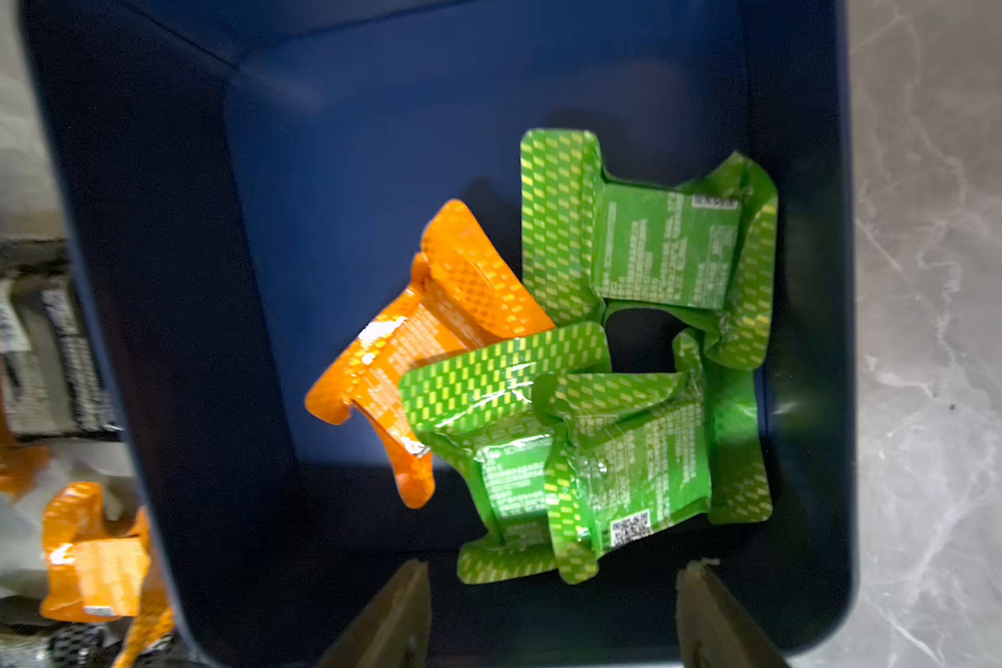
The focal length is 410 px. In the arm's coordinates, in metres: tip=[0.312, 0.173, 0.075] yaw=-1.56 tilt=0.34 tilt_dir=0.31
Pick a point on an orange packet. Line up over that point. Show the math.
Orange packet: at (436, 335)
Where the gripper would land: (555, 504)
Error right in the image ≈ -0.043 m
Error up in the image ≈ 0.047 m
Image right, in the arm's axes = (cos(yaw), sin(yaw)) = (cos(-1.56), sin(-1.56)) = (0.011, -1.000)
Image up, in the arm's axes = (-sin(yaw), cos(yaw)) = (1.000, 0.011)
Move = error right * image right + error up * image up = -0.043 * (0.011, -1.000) + 0.047 * (1.000, 0.011) = (0.047, 0.044) m
New position = tip + move = (0.312, 0.173) + (0.047, 0.044) = (0.359, 0.217) m
Length of the move = sqrt(0.047^2 + 0.044^2) = 0.064 m
Lined up before the move (within 0.02 m)? 0.064 >= 0.02, so no
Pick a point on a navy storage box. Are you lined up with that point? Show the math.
Navy storage box: at (135, 246)
Where the gripper would land: (555, 504)
Error right in the image ≈ -0.120 m
Error up in the image ≈ 0.073 m
Image right, in the arm's axes = (cos(yaw), sin(yaw)) = (cos(-1.56), sin(-1.56)) = (0.011, -1.000)
Image up, in the arm's axes = (-sin(yaw), cos(yaw)) = (1.000, 0.011)
Move = error right * image right + error up * image up = -0.120 * (0.011, -1.000) + 0.073 * (1.000, 0.011) = (0.072, 0.121) m
New position = tip + move = (0.312, 0.173) + (0.072, 0.121) = (0.384, 0.294) m
Length of the move = sqrt(0.072^2 + 0.121^2) = 0.141 m
Lined up (within 0.02 m)? 0.141 >= 0.02, so no
